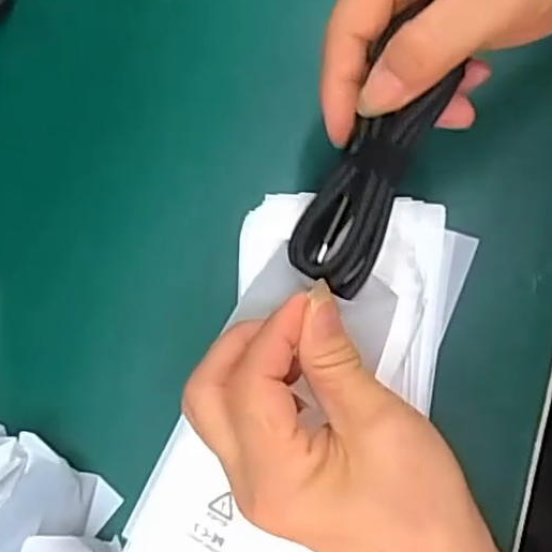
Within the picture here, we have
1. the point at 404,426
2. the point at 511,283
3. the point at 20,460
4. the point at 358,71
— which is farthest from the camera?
the point at 511,283

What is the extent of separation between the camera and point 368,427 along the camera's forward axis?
0.23 m

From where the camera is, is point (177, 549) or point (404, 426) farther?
point (177, 549)

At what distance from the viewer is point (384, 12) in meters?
0.25

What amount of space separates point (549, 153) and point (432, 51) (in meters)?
0.14

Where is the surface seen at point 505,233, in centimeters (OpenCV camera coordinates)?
(10.7, -2.1, 34.2)

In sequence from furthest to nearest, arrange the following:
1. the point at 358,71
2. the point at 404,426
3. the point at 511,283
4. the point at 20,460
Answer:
the point at 511,283 → the point at 20,460 → the point at 358,71 → the point at 404,426

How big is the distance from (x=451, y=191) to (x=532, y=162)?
40 mm

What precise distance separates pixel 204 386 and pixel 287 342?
0.114ft

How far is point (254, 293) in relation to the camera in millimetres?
265

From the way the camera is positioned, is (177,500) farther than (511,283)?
No

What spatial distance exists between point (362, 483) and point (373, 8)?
0.16 m

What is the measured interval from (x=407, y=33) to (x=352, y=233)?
7.0cm

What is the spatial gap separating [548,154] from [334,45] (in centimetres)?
14.7

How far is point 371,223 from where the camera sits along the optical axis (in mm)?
252

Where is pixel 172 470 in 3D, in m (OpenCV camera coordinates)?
(-0.047, 0.086, 0.304)

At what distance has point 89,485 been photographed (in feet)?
1.03

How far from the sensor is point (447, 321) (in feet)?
1.08

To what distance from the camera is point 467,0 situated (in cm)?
22.8

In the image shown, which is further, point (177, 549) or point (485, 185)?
point (485, 185)

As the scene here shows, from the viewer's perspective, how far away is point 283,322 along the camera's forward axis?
241 mm

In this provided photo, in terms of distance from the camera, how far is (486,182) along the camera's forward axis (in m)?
0.35

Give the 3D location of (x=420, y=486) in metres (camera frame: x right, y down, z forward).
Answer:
(0.046, 0.067, 0.232)
